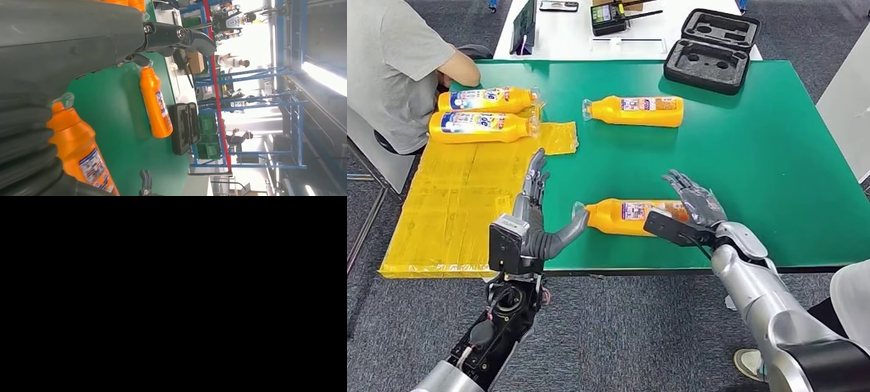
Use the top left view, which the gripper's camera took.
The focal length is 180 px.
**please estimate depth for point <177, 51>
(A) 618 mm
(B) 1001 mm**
B

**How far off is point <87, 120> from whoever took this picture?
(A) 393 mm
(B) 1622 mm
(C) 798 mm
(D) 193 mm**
A

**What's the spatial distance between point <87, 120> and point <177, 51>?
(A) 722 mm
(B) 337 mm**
A

